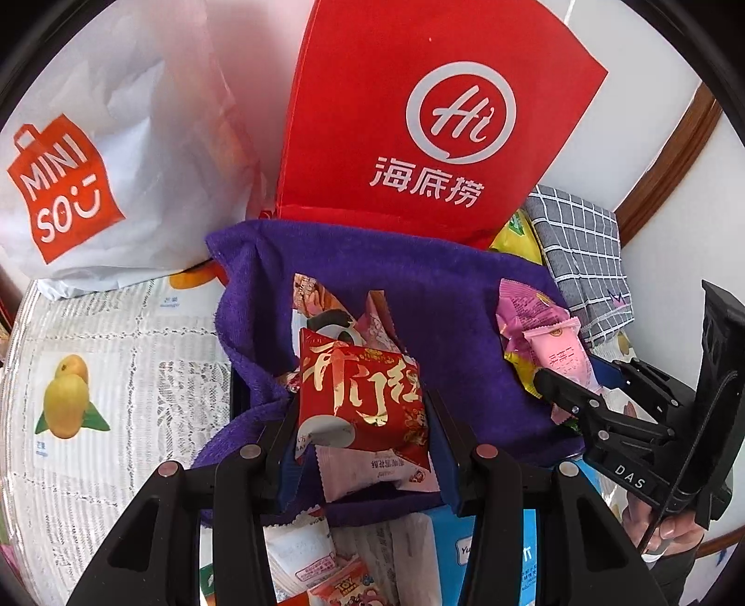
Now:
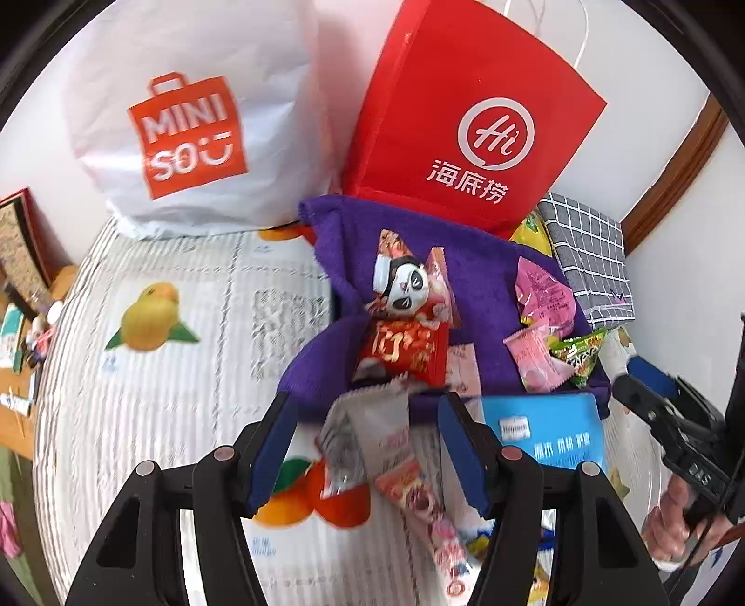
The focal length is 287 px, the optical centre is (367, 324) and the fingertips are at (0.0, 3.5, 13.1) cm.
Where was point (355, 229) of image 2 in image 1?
[281, 261]
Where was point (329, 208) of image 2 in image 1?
[240, 242]
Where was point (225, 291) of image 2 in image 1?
[130, 365]
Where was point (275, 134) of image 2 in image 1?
[140, 166]
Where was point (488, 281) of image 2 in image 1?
[461, 309]
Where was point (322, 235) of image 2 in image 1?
[232, 280]
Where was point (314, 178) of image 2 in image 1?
[221, 204]
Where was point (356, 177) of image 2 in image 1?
[278, 193]
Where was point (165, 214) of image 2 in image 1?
[68, 274]
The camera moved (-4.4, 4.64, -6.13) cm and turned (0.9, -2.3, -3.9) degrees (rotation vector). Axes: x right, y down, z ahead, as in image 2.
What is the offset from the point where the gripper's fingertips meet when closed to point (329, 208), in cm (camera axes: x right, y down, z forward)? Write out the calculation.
Same point in image 1: (240, 242)
Lens distortion: too large to triangulate
Depth by eye ≈ 25.0 cm
Right of the camera ≈ -3.5 cm
Down from the camera ≈ -10.8 cm
Offset = (right, down, depth) − fingertips = (-3.5, -10.8, 25.0) − (0.0, 3.5, 13.1) = (-3.5, -14.3, 11.9) cm
Is that point where the fingertips would close? no
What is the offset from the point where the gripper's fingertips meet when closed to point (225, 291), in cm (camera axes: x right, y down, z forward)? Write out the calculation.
Same point in image 1: (130, 365)
Lens distortion: too large to triangulate
Depth by eye ≈ 21.5 cm
Right of the camera ≈ -11.7 cm
Down from the camera ≈ -2.7 cm
Offset = (right, down, depth) − fingertips = (-11.7, -2.7, 21.5) − (0.0, 3.5, 13.1) = (-11.7, -6.2, 8.4) cm
Is that point where the fingertips would close? no
